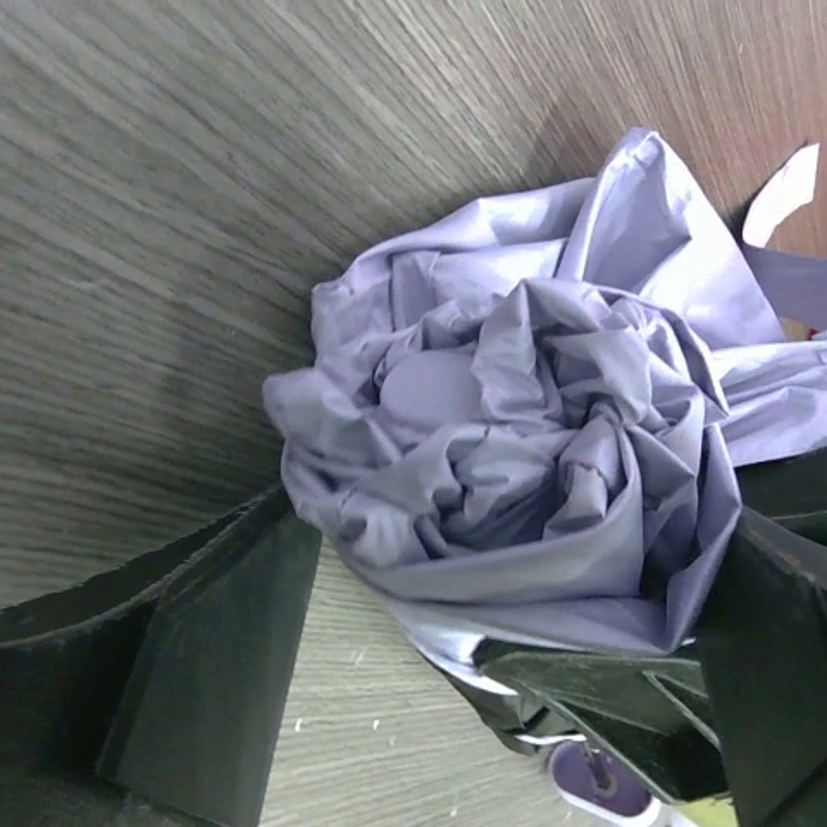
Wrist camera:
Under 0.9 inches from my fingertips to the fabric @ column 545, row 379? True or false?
False.
